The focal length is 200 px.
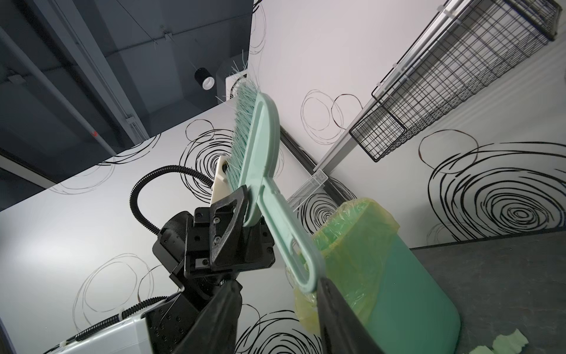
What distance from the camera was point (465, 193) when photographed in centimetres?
51.4

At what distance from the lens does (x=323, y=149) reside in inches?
32.07

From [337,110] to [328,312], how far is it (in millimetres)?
676

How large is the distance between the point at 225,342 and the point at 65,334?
804 millimetres

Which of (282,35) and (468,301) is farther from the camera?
(282,35)

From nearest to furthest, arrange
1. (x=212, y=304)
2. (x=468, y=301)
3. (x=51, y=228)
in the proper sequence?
(x=212, y=304) < (x=468, y=301) < (x=51, y=228)

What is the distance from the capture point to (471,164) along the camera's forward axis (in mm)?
472

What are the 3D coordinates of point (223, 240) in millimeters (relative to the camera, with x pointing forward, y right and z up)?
(192, -51, -58)

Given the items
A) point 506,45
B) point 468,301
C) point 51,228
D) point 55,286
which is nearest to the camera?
point 506,45

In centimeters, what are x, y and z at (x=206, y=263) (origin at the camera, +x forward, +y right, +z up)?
(21.3, -7.5, -8.8)

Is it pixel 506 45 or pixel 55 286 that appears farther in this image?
pixel 55 286

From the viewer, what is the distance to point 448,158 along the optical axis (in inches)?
19.86

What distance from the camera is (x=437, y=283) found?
48.4cm

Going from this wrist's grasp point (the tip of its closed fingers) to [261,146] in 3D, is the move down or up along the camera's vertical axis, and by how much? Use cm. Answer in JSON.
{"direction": "up", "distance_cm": 7.4}

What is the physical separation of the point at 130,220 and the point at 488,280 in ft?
3.176

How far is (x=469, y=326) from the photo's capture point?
0.358 meters

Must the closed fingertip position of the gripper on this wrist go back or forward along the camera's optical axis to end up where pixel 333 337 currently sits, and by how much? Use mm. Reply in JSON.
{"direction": "back", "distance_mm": 25}

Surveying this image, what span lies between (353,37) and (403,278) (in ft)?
1.762

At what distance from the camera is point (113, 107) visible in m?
2.249

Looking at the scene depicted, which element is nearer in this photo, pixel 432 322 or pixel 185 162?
pixel 432 322

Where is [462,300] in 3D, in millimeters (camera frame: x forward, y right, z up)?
(405, 383, -237)

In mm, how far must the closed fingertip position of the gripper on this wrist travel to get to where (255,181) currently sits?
92

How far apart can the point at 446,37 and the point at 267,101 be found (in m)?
0.426

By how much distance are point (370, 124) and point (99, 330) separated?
67.8 centimetres

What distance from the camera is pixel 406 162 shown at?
59.4 centimetres

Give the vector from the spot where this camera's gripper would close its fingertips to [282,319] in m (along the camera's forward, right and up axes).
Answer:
(0.558, 0.021, -0.393)

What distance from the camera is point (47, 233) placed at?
62.0 cm
